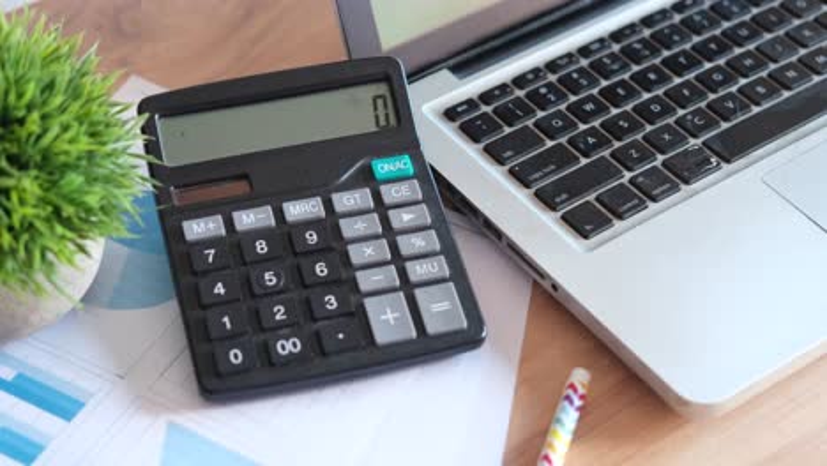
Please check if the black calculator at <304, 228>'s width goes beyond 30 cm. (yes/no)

No.

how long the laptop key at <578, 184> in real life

4 cm.

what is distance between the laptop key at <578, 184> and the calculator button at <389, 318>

11 cm.

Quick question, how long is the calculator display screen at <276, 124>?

10 cm.

